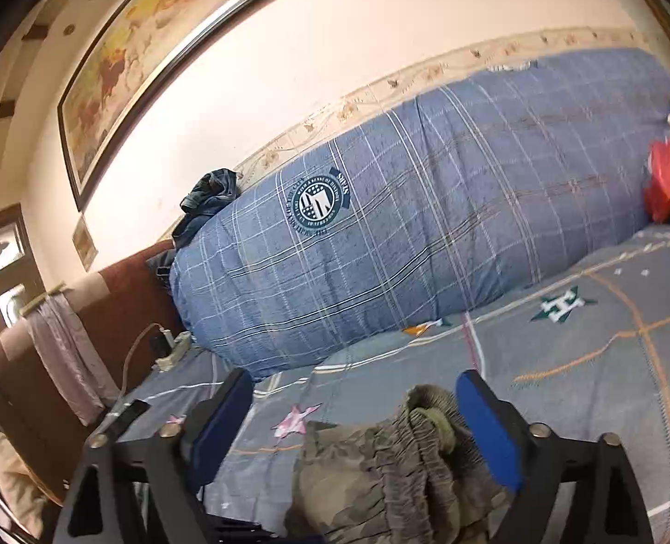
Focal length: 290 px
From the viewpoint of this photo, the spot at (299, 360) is 697 mm away.
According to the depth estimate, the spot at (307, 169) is 679 mm from the camera.
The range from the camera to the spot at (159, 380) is 604 mm.
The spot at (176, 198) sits 1047 mm from the camera.
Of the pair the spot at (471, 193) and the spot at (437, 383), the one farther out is the spot at (471, 193).
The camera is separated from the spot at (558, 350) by 260 mm.
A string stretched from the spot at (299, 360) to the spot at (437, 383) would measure 426 mm.
